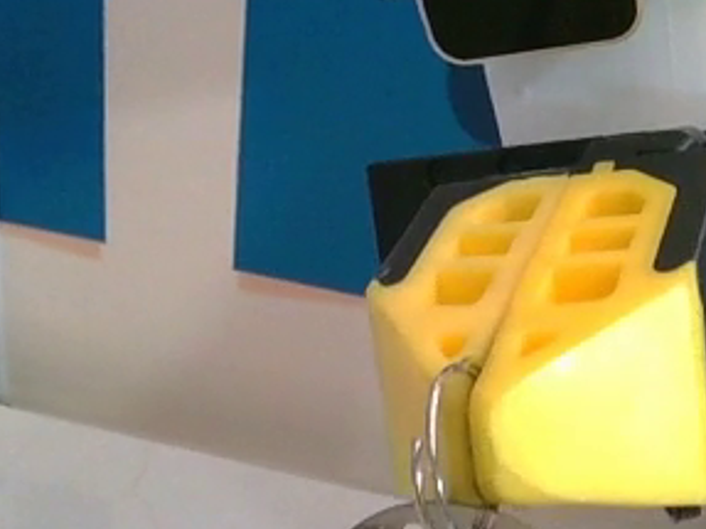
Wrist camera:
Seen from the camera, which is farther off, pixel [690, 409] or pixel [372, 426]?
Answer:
Pixel [372, 426] is further away.
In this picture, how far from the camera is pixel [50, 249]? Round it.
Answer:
About 82cm from the camera.
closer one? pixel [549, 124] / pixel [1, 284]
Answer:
Pixel [549, 124] is nearer.
